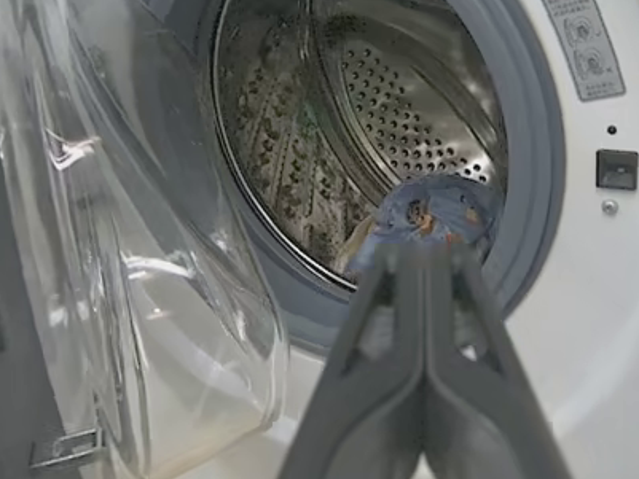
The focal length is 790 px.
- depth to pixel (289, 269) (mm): 586
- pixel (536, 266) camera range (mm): 444
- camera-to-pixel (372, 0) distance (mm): 740
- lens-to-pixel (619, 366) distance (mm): 423
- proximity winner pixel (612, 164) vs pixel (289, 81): pixel (612, 164)
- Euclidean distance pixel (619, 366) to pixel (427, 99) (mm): 409
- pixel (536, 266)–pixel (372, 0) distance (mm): 395
